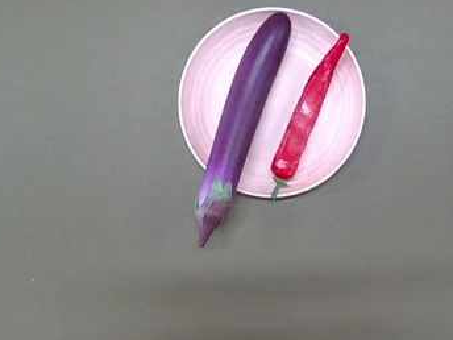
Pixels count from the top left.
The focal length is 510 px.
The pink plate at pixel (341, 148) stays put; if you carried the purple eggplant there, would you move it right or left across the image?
right
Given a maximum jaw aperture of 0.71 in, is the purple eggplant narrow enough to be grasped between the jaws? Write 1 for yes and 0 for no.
0
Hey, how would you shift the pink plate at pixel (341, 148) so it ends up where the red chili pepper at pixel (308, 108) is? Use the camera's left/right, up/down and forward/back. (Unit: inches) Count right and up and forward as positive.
[-1.4, 1.5, -0.8]
